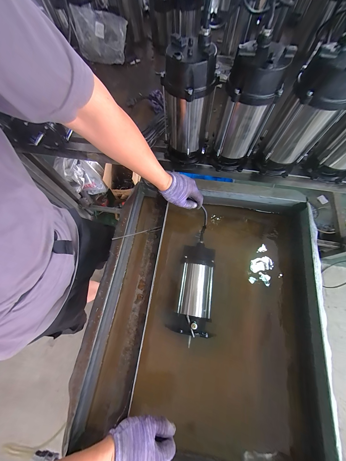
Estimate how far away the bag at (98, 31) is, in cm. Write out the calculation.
Endpoints: (90, 4), (90, 61)
Real span ~ 27.1 cm
Apparent span = 61 - 4 = 57 px
Focal length ~ 170 px
Distance = focal length * real span / apparent span = 170 * 27.1 / 57 = 80.8 cm
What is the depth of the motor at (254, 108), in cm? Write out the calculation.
Endpoints: (270, 28), (221, 170)
Real span ~ 41.9 cm
Apparent span = sqrt((270 - 221)**2 + (170 - 28)**2) = 150 px
Distance = focal length * real span / apparent span = 170 * 41.9 / 150 = 47.5 cm
